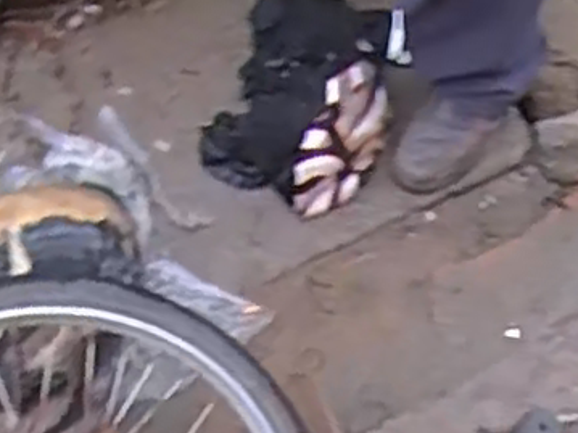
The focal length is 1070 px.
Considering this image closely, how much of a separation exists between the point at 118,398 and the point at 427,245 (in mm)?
455

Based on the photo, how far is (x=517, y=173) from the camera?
1406mm

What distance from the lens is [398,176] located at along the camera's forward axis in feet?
4.50

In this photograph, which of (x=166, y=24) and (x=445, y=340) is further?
(x=166, y=24)

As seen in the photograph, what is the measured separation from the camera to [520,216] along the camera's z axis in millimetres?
1380

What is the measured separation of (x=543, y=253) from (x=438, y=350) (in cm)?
18.7

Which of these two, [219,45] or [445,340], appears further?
[219,45]

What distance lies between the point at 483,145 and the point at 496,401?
0.34m

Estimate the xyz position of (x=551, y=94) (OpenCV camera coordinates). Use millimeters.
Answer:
(362, -169, 1462)

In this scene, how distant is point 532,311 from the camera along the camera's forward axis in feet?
4.36

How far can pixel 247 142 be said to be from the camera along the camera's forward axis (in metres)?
1.41

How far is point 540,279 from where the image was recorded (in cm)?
134.5

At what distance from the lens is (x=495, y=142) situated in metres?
1.42

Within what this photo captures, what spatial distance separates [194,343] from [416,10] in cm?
42.2

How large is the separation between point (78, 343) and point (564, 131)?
680 mm

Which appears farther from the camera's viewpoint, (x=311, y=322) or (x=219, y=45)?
(x=219, y=45)

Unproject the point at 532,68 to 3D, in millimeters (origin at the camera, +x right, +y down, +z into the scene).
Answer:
(310, -189, 1350)

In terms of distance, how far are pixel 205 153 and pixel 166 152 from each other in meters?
0.05

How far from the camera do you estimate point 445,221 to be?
54.53 inches

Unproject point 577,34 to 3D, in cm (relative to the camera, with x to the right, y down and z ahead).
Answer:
(40.0, -25.3, 146.8)

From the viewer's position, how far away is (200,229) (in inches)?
54.60
